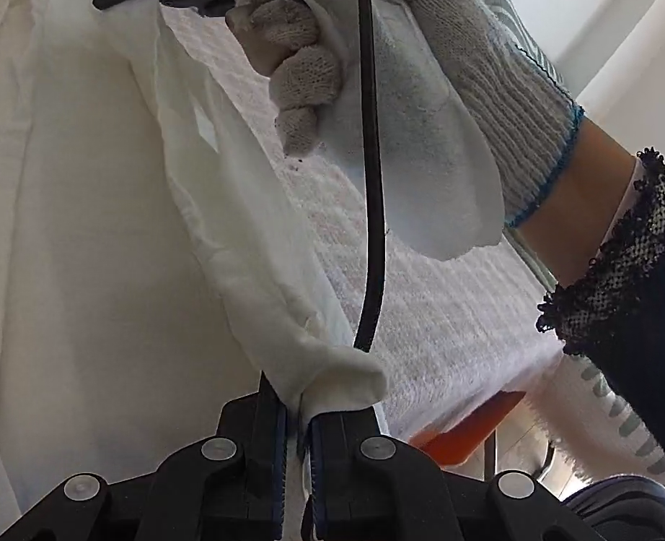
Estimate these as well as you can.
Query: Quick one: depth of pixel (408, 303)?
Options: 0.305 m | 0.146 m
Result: 0.305 m
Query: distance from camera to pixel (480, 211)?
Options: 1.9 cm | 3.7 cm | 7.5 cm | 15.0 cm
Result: 15.0 cm
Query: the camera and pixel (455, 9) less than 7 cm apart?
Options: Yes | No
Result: No
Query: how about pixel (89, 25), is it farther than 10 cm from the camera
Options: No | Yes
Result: Yes
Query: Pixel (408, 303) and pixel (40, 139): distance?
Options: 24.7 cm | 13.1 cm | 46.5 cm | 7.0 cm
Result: 24.7 cm
